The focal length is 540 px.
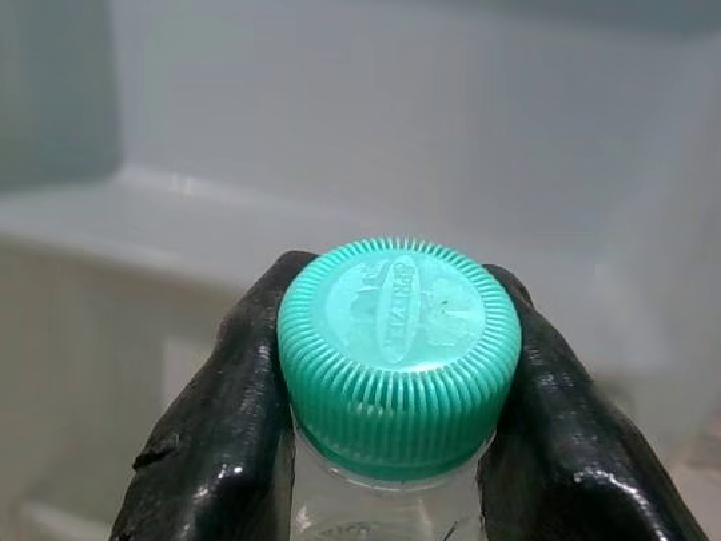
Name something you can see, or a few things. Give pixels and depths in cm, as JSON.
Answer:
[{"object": "green cap", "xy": [401, 353], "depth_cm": 6.6}]

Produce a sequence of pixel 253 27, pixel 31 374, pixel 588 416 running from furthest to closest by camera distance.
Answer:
pixel 31 374 > pixel 253 27 > pixel 588 416

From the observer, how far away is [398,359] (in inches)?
2.59

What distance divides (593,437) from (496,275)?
32mm

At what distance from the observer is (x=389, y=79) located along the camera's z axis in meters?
0.212

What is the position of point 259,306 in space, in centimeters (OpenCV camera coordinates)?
(-1.4, 0.5, 7.5)

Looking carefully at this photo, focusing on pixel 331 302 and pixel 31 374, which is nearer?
pixel 331 302

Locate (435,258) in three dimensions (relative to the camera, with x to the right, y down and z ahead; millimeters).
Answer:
(11, -2, 79)

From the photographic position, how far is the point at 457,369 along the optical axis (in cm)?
6.6

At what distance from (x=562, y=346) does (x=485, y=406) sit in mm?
14

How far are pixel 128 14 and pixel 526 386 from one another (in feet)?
0.744

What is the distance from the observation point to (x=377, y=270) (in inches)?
3.01

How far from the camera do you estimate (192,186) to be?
0.830 ft

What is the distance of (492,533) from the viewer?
74 mm

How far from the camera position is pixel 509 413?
0.229 ft

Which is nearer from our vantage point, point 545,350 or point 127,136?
point 545,350

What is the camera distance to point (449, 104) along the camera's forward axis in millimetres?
211
